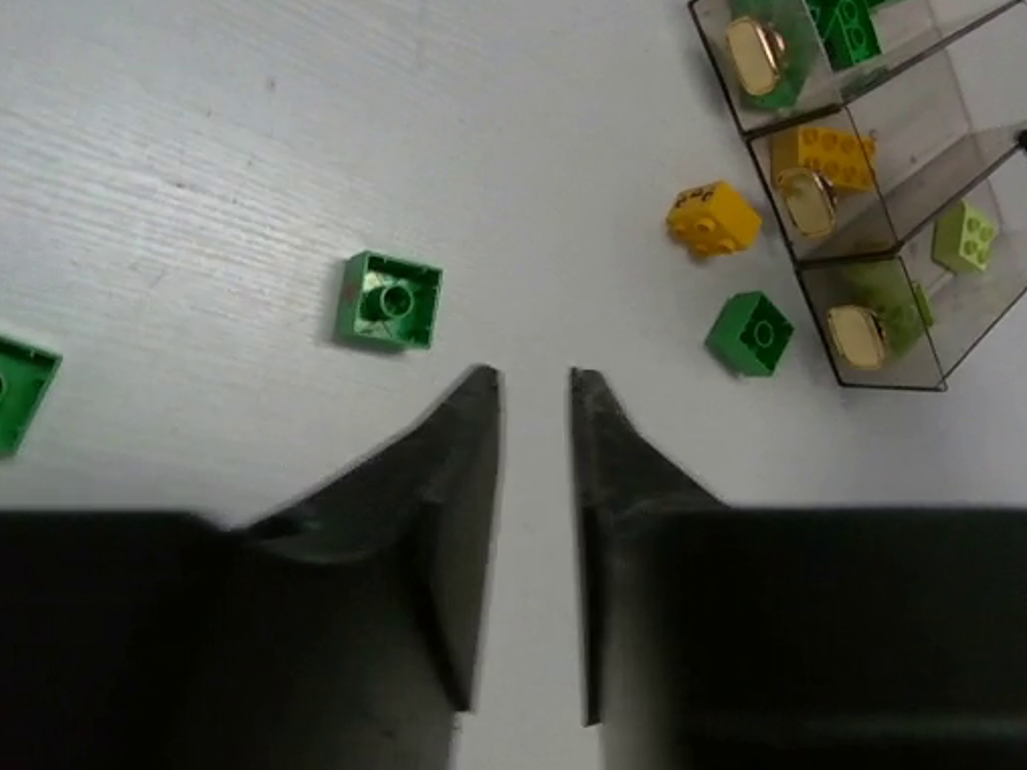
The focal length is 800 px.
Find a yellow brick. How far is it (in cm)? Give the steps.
Position in the image: (710, 219)
Edge pixels: (683, 191), (741, 250)
Apparent span = sqrt((741 - 683)**2 + (250 - 191)**2) = 83 px
Physical span ~ 4.2 cm
Distance = focal length * physical span / apparent span = 800 * 4.2 / 83 = 40.5 cm
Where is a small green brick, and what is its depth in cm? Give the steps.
Position in the image: (967, 233)
Edge pixels: (949, 270), (979, 210)
Apparent span = sqrt((979 - 949)**2 + (270 - 210)**2) = 67 px
Physical span ~ 4.4 cm
Distance = focal length * physical span / apparent span = 800 * 4.4 / 67 = 52.5 cm
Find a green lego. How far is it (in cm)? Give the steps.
Position in the image: (751, 334)
Edge pixels: (732, 369), (769, 301)
Apparent span = sqrt((769 - 732)**2 + (369 - 301)**2) = 77 px
Physical span ~ 4.0 cm
Distance = focal length * physical span / apparent span = 800 * 4.0 / 77 = 41.6 cm
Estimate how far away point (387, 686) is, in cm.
6.0
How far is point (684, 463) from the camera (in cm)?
39.6
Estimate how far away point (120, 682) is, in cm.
3.0
